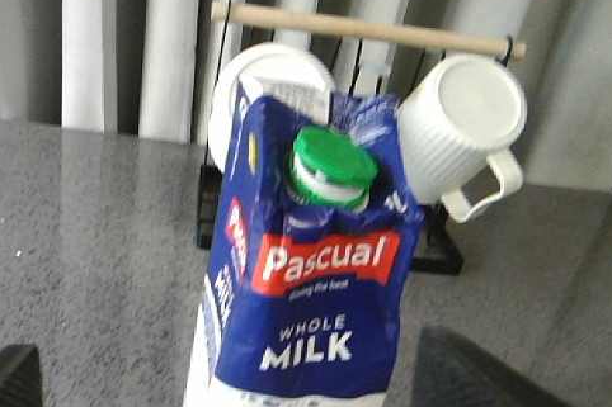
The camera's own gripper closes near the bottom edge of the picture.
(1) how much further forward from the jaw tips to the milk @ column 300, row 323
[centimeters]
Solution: 9.4
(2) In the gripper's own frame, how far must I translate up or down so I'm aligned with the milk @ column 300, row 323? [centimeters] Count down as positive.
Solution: +3.9
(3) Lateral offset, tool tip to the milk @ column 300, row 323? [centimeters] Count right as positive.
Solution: +2.2
